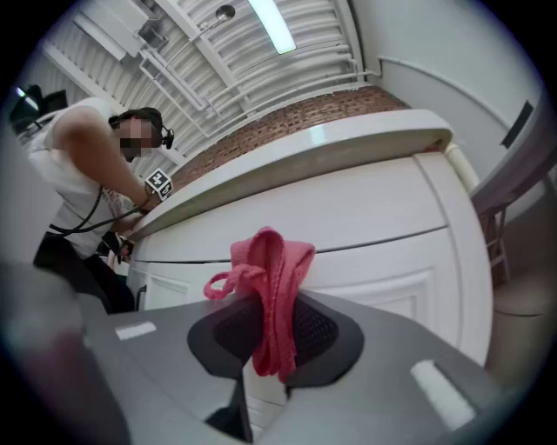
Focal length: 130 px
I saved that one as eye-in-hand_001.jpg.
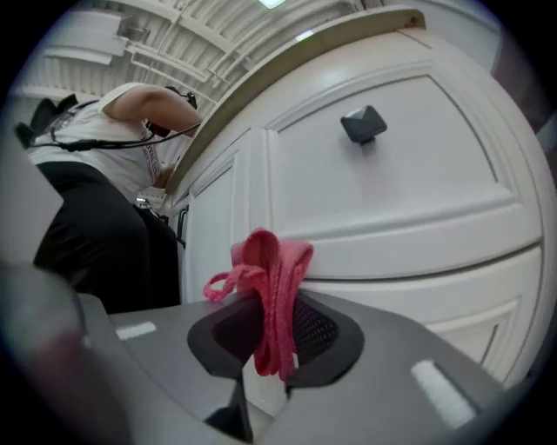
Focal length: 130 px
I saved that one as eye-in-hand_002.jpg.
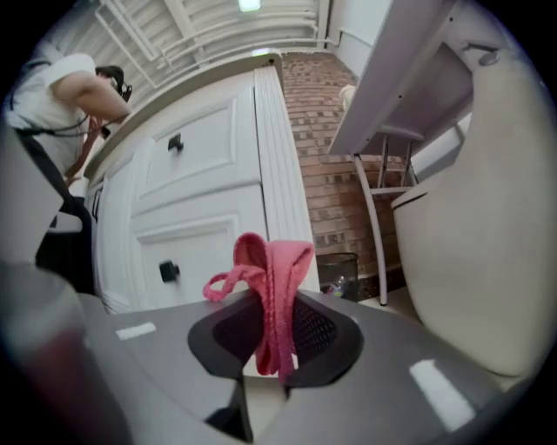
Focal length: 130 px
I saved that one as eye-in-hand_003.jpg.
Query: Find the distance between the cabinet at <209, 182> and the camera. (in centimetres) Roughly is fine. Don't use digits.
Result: sixteen centimetres
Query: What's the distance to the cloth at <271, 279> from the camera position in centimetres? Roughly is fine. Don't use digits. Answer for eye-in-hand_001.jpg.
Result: ten centimetres
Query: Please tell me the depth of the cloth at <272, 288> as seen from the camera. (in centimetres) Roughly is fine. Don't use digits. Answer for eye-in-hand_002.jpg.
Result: nine centimetres
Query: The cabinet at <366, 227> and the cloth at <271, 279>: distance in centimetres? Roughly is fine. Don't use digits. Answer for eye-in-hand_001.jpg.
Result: nine centimetres
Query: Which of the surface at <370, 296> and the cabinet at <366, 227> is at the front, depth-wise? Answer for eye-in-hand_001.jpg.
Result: the surface at <370, 296>
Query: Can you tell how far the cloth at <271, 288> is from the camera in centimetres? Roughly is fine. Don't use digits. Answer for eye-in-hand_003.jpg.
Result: nine centimetres
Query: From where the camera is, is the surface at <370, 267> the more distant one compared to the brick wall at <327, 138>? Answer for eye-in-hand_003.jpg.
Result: nope
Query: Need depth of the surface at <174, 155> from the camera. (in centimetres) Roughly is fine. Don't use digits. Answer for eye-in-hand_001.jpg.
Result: two hundred three centimetres
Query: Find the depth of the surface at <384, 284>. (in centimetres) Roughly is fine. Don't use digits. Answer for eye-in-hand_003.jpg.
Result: forty-six centimetres
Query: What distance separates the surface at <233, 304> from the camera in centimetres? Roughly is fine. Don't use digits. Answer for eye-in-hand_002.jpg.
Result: seven centimetres
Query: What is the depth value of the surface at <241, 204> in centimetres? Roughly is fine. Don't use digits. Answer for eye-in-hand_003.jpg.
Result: sixteen centimetres
